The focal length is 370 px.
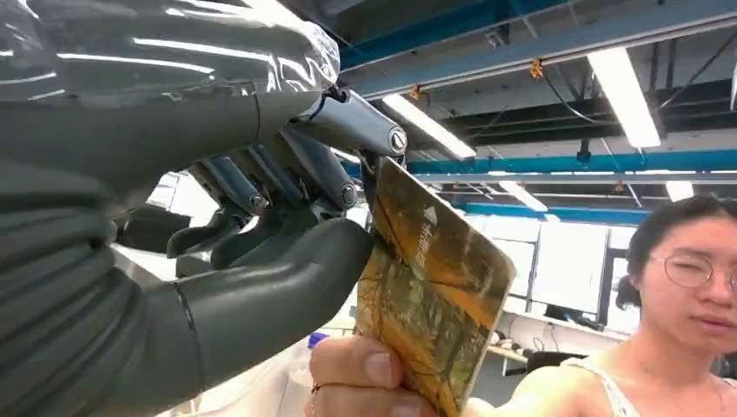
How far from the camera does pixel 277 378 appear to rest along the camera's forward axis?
45.6cm
